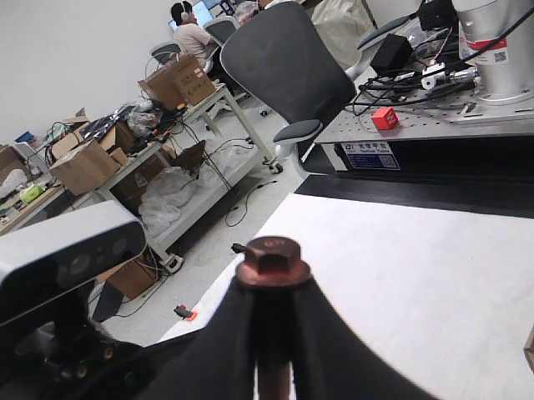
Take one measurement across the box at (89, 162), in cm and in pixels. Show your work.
True size: about 29.1 cm
Endpoints: (66, 185), (103, 150)
Size in pixels = sqrt((103 - 66)^2 + (185 - 150)^2) = 51 px
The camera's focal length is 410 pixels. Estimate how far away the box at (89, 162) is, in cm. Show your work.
Distance from the camera = focal length * true size / size in pixels = 410 * 29.1 / 51 = 233.9 cm
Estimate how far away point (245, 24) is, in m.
1.621
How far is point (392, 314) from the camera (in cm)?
52.1
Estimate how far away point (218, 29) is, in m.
4.140
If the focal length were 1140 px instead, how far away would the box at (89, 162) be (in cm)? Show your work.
Distance from the camera = focal length * true size / size in pixels = 1140 * 29.1 / 51 = 650.5 cm
